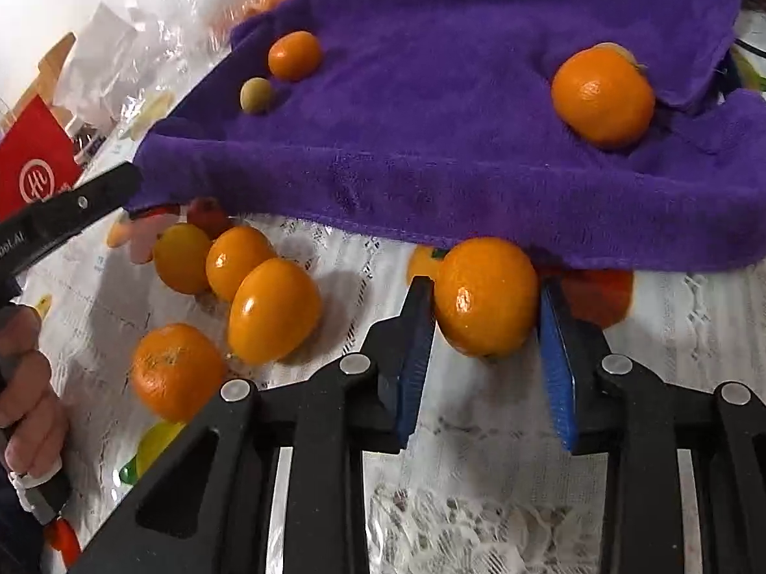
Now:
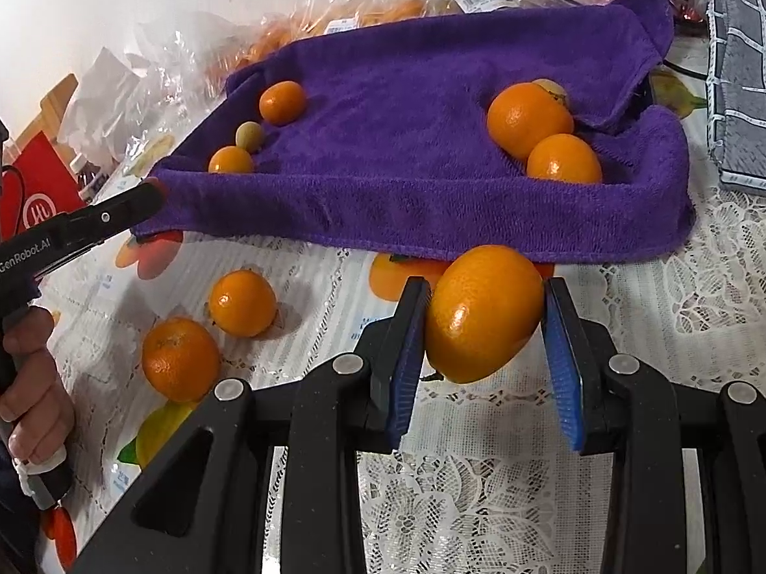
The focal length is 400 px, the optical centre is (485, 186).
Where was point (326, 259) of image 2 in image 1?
[351, 250]
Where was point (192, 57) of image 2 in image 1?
[194, 7]
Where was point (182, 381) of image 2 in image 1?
[182, 404]
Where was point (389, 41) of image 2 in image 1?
out of view
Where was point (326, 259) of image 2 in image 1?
[352, 251]
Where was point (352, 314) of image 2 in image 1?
hidden
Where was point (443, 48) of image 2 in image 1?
out of view
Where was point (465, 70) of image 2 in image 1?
[508, 25]
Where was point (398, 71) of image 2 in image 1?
[428, 23]
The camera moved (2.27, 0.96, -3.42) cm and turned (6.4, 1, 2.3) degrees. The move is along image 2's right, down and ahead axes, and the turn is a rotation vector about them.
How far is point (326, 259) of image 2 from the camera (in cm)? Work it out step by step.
In image 1: (352, 251)
Lens distortion: too large to triangulate
Depth ≈ 18.8 cm
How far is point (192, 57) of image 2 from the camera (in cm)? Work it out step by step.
In image 1: (194, 7)
Lens distortion: too large to triangulate
Depth ≈ 35.6 cm
